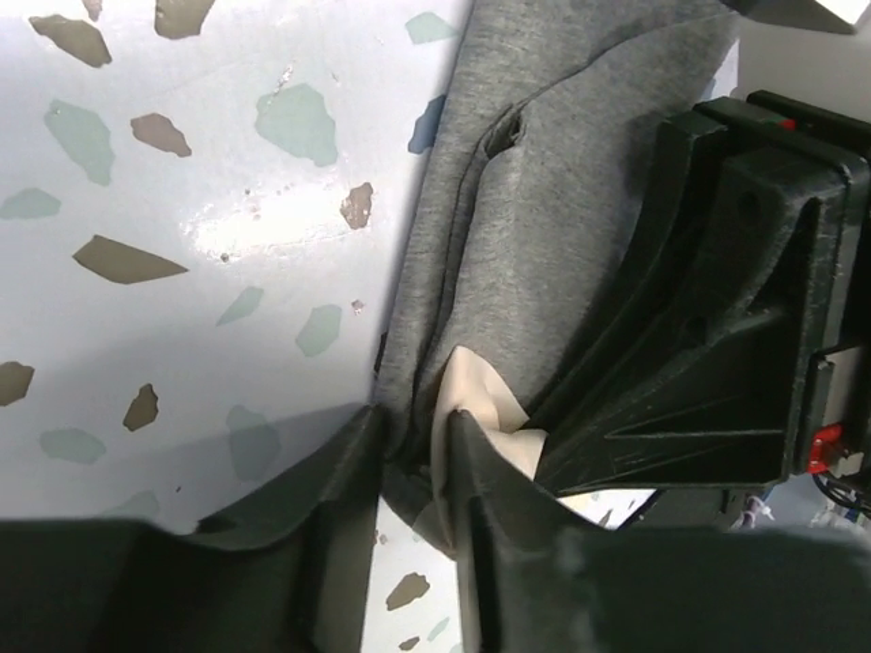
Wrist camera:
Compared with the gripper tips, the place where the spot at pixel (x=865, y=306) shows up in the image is higher.
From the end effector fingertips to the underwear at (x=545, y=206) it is 2.8 inches.
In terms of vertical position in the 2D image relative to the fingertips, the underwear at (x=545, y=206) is further up.
